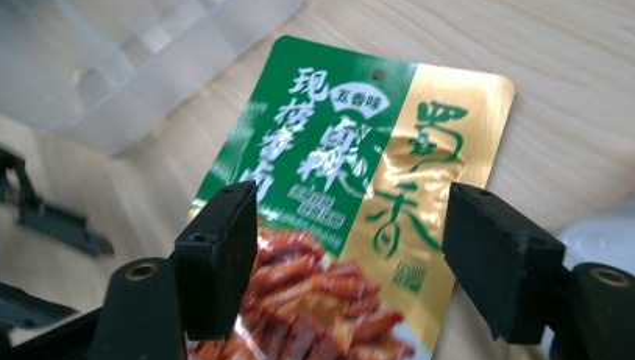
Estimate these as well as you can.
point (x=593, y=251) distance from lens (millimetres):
128
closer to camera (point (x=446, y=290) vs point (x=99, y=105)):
point (x=446, y=290)
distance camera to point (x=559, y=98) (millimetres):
192
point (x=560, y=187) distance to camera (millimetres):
173
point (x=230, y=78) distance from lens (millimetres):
274
